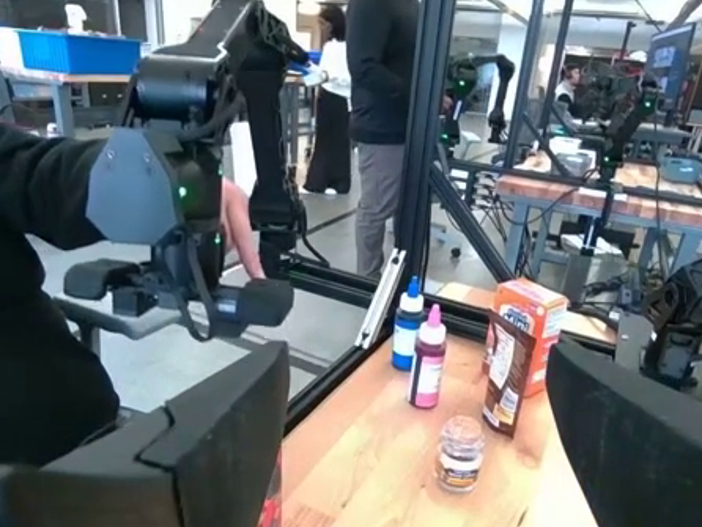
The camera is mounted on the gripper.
the jar located at (463,441), width
A: 1.6cm B: 2.4cm C: 3.7cm D: 5.7cm
C
The jar located at (463,441) — how long is it?
A: 1.6cm B: 3.3cm C: 6.7cm
C
